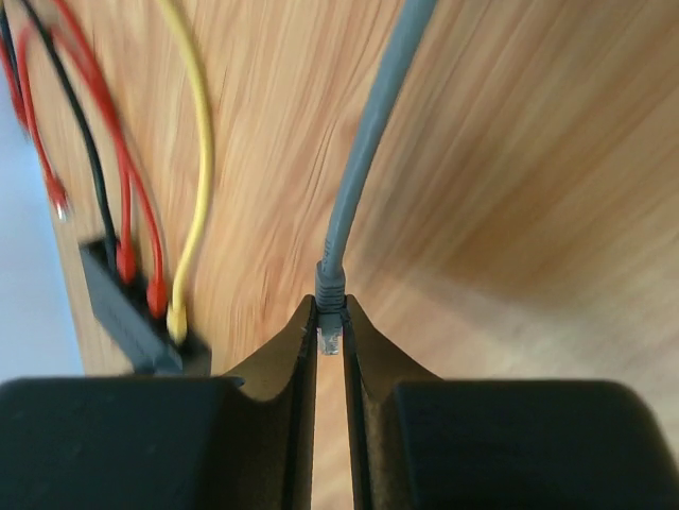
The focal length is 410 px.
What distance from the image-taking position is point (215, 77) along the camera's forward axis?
0.182 metres

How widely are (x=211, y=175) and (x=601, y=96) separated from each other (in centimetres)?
17.5

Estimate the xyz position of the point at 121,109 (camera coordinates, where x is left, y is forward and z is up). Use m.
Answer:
(0.135, 0.258, 0.091)

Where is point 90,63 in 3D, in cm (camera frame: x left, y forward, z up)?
(15.3, 25.4, 11.9)

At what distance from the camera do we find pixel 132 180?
27.7 centimetres

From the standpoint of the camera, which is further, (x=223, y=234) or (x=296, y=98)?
(x=223, y=234)

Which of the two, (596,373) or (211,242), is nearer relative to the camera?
(596,373)

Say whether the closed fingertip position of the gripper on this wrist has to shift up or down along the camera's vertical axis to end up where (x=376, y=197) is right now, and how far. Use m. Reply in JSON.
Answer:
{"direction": "up", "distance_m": 0.040}

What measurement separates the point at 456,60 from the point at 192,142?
0.151 metres

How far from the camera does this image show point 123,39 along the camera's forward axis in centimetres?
22.3

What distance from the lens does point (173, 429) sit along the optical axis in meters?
0.032

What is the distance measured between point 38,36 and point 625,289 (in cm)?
39.4

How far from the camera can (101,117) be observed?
0.926ft

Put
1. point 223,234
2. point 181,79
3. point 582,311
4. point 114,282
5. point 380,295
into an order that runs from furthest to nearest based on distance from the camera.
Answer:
1. point 114,282
2. point 223,234
3. point 181,79
4. point 380,295
5. point 582,311

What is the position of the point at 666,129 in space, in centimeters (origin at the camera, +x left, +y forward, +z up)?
(-7.1, 8.6, 2.6)

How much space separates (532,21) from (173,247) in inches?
9.86

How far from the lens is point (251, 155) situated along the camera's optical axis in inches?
7.32

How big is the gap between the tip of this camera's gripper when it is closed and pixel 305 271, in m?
0.047

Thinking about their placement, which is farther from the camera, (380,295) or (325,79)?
(380,295)

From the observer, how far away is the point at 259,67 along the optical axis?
0.161m

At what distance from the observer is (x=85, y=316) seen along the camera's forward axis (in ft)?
1.900

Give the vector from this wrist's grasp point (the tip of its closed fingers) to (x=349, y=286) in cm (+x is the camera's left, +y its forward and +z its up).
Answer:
(-0.7, 2.6, 0.6)

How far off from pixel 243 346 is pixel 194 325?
2.49 inches

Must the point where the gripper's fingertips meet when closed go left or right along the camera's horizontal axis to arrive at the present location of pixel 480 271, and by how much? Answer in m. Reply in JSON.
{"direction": "right", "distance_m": 0.047}

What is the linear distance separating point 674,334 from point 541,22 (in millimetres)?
82

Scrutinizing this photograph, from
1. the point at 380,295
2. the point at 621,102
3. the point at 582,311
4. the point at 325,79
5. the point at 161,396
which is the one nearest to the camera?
the point at 161,396

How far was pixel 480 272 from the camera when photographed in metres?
0.130
